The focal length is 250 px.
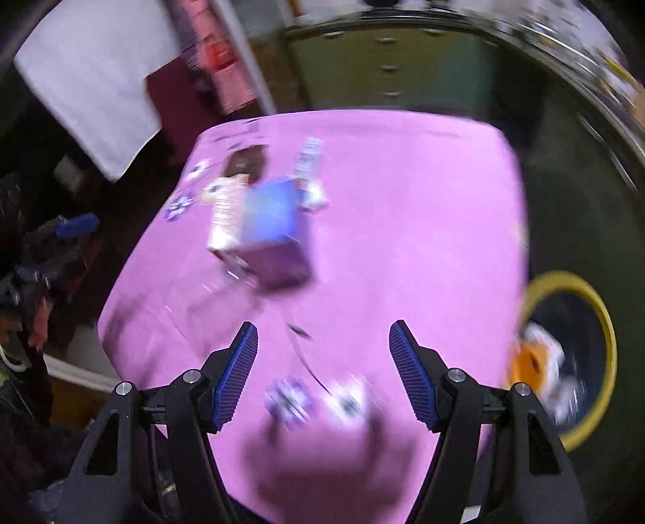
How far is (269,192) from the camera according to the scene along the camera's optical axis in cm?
24.8

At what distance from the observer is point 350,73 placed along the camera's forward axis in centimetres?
134.7

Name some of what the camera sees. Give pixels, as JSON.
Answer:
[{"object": "yellow-rimmed bin", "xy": [597, 323]}]

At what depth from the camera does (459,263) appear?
0.24 meters

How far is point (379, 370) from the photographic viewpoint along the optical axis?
21.3 centimetres

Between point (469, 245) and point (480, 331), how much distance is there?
98 mm

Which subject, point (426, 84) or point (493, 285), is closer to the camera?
point (493, 285)

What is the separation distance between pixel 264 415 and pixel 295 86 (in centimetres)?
189.9

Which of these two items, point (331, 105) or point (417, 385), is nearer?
point (417, 385)

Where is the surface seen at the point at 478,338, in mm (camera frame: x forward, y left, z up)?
(199, -154, -70)

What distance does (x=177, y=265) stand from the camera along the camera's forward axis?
350 millimetres

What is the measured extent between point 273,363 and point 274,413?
0.178 ft

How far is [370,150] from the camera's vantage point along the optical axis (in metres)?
0.35

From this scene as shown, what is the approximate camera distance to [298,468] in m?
0.18

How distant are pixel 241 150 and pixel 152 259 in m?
0.26

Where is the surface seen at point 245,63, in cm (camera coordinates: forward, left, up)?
(91.6, 38.2, 104.8)

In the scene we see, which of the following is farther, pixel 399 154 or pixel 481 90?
pixel 481 90

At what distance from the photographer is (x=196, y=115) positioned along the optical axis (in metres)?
1.08
